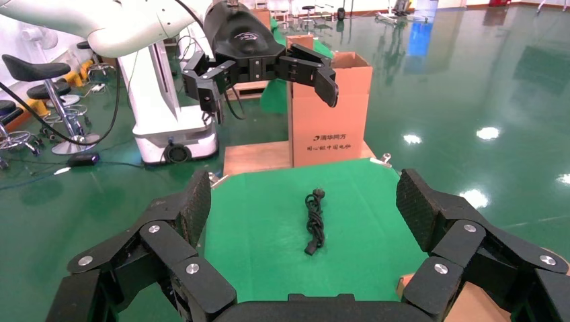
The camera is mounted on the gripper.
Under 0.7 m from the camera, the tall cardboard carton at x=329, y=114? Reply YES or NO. NO
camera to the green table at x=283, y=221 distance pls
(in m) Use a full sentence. Relative to the camera, the green table at x=283, y=221 sits at a depth of 0.78 m.
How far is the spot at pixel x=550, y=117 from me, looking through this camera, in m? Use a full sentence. The spot at pixel x=550, y=117 is at a depth of 2.43 m.
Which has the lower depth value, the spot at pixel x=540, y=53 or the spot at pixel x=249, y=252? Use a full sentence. Comparing the spot at pixel x=540, y=53 with the spot at pixel x=249, y=252, the nearer to the camera is the spot at pixel x=249, y=252.
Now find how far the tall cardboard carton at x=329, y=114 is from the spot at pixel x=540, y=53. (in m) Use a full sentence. The actual distance between the spot at pixel x=540, y=53 and the tall cardboard carton at x=329, y=114 is close to 4.00 m.
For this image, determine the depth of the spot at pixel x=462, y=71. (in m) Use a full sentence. Relative to the camera, the spot at pixel x=462, y=71 sits at a depth of 3.39 m.
